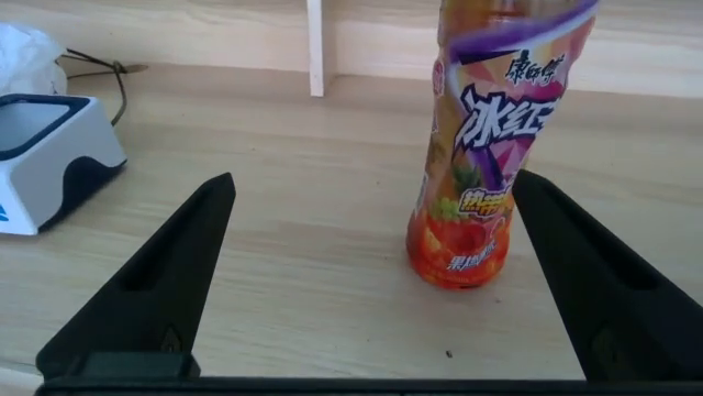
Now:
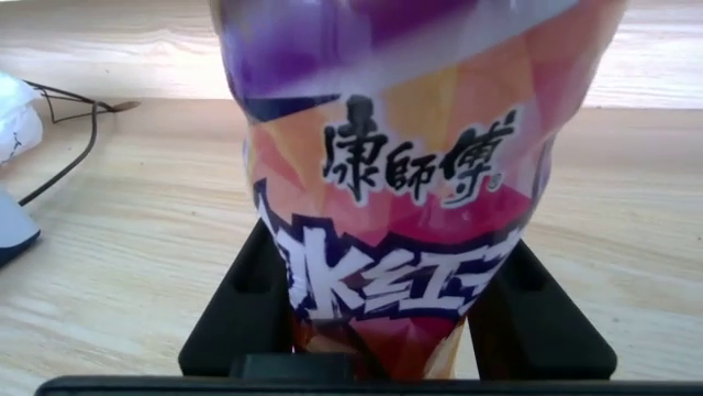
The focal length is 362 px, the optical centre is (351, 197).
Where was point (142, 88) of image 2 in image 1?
[149, 53]
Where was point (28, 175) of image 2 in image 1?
hidden
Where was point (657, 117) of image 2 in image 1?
[583, 95]
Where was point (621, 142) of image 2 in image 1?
[561, 110]
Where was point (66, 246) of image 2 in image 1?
[153, 171]
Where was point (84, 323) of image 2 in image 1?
hidden
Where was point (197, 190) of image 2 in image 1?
[249, 134]
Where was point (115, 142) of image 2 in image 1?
[144, 98]
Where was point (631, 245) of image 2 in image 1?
[572, 167]
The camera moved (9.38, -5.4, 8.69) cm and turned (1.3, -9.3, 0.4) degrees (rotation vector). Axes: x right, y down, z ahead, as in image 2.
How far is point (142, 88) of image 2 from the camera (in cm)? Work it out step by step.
Same point in image 1: (149, 53)
Lens distortion: small
Without the rotation = (149, 53) rotated by (-1.3, 9.3, -0.4) degrees = (221, 73)
Disparity in x = 221 − 142 = 79 px
Pixels from centre = 221 − 351 = -130 px
Depth = (focal length × move right − pixels from centre × move ahead) / disparity = (362 × 9.38 − (-130) × 8.69) / 79 = (3395.56 − (-1129.7)) / 79 = 4525.26 / 79 = 57.3 cm
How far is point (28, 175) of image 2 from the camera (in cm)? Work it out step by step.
Same point in image 1: hidden, so can't triangulate
Depth by eye ≈ 38.6 cm
